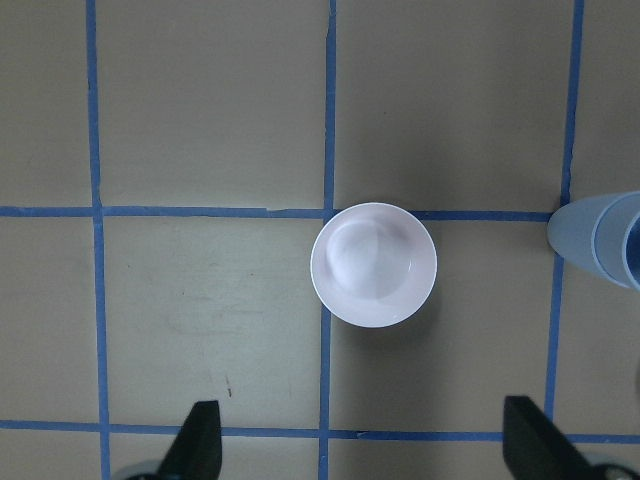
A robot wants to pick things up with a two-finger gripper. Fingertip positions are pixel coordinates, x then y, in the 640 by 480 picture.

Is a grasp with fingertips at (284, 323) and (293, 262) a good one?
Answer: No

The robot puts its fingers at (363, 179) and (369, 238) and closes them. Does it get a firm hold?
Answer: Yes

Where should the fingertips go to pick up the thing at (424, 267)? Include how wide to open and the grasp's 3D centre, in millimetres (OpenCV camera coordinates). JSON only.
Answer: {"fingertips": [[400, 247], [434, 230]], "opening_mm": 38, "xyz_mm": [94, 0, 466]}

